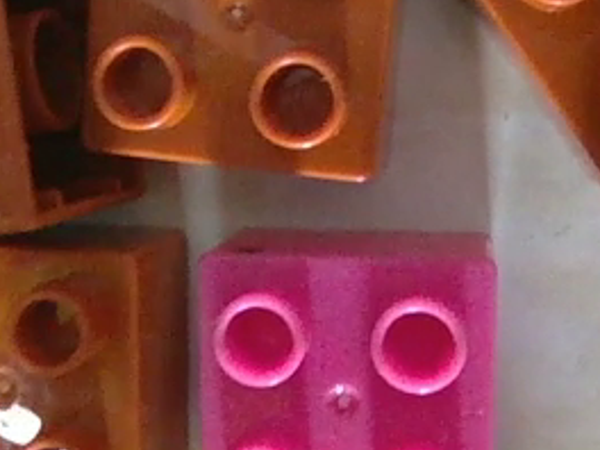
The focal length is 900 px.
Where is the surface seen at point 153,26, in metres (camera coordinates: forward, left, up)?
(0.090, 0.015, 0.020)

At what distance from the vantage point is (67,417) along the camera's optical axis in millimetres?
99

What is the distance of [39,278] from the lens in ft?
0.316

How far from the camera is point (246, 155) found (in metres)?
0.092

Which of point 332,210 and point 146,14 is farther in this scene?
point 332,210

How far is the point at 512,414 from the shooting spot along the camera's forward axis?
0.111 metres

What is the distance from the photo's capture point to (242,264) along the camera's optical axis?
0.307ft

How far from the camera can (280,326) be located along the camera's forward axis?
0.307 feet

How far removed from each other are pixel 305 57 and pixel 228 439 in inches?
1.61

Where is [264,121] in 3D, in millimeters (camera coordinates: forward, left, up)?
(87, 3, 10)

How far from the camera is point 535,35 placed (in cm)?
8.6

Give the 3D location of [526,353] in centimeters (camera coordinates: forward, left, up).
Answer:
(11.0, -2.8, -1.6)

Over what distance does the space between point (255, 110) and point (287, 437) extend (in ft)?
0.113

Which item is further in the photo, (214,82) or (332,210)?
(332,210)

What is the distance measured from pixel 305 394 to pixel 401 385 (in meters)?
0.011

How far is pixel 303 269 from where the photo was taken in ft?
0.303

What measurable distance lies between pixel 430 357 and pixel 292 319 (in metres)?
0.014

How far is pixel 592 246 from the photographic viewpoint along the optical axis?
0.107m

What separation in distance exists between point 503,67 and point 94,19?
0.047 meters
